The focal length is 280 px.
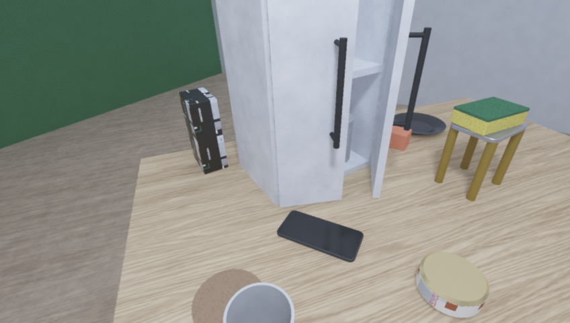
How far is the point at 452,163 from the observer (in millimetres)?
680

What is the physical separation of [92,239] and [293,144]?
4.898ft

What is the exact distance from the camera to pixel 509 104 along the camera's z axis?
53.5cm

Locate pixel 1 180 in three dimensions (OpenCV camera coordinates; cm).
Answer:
(-198.9, 13.4, 199.5)

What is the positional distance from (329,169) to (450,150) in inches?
9.99

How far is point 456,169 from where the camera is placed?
0.658 metres

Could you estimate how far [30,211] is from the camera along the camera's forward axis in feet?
5.584

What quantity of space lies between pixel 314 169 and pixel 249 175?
0.200 m

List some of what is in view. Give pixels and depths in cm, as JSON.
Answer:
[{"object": "phone", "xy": [321, 235], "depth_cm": 49.4}, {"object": "plate", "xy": [422, 123], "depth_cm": 86.0}, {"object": "sponge", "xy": [489, 115], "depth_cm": 49.9}, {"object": "can", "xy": [452, 284], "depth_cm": 37.8}]

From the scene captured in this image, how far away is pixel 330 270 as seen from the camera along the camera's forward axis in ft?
1.460

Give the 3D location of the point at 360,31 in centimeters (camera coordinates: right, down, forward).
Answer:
(15.4, -26.5, 58.1)

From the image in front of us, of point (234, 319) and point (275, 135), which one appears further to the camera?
point (275, 135)

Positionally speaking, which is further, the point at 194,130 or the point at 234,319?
the point at 194,130

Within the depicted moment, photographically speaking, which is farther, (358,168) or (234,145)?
(234,145)

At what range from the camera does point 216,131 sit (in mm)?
645

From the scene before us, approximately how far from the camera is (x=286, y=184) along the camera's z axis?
539 mm

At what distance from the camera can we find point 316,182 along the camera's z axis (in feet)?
1.796

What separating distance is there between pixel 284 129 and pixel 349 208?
211mm
